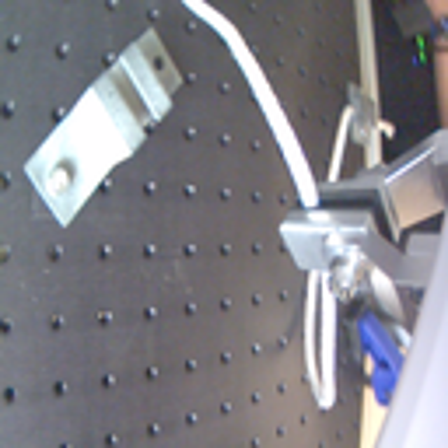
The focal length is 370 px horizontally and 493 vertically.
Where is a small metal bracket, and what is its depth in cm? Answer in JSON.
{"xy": [106, 124], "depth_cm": 15.6}
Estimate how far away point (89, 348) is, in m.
0.170
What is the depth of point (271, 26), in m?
0.250
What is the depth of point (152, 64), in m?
0.192
